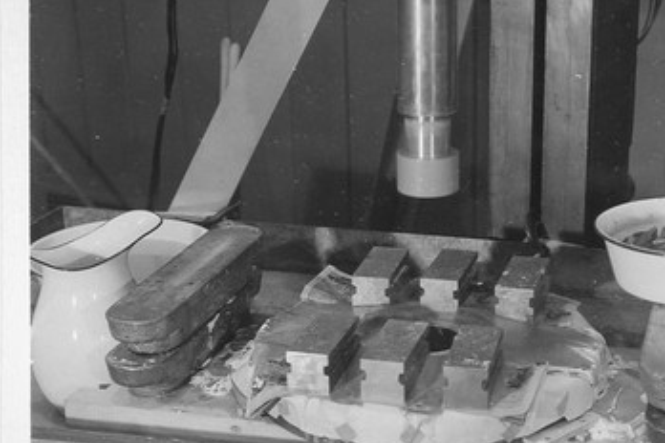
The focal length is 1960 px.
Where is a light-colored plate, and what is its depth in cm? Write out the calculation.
Location: (140, 251)
Edges: (35, 245), (205, 232)
Span in pixels = √((205 − 35)² + (245 − 232)²) = 170 px
Physical span ≈ 22.4 cm
Distance = focal length × physical span / span in pixels = 1960 × 22.4 / 170 = 258.3 cm
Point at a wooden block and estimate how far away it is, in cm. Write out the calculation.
Location: (186, 291)
Edges: (119, 340), (260, 232)
Span in pixels = √((260 − 119)² + (340 − 232)²) = 178 px
Physical span ≈ 21.5 cm
Distance = focal length × physical span / span in pixels = 1960 × 21.5 / 178 = 236.7 cm
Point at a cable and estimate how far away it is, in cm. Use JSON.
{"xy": [169, 14], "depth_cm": 372.0}
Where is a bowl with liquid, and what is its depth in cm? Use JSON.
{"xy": [662, 249], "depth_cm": 228.4}
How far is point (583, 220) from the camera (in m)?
2.86
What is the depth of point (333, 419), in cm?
226.2
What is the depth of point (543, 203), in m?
2.89
